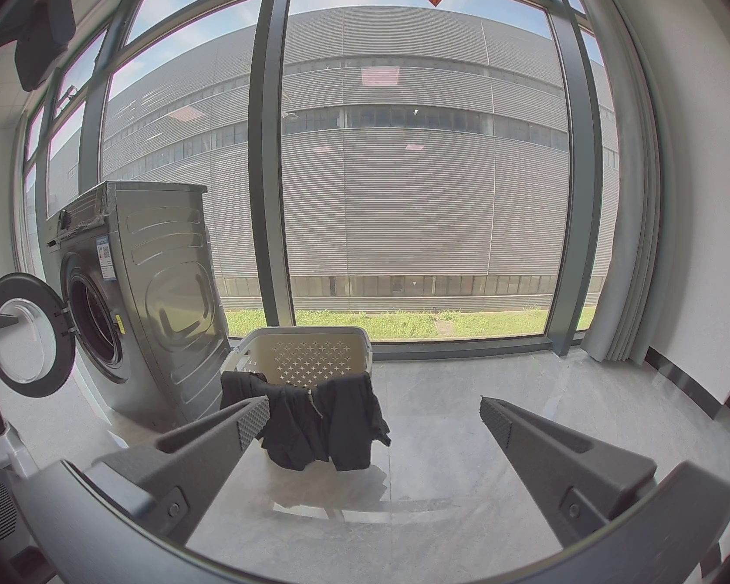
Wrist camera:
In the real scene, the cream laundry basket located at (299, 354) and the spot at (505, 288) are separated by 97.3 cm, point to point.
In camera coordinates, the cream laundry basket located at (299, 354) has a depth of 71.7 cm.
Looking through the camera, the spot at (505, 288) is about 100.7 cm away.
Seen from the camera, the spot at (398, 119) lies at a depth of 76.7 cm.
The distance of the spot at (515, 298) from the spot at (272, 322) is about 117.1 cm.
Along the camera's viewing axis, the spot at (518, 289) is 100.5 cm out.
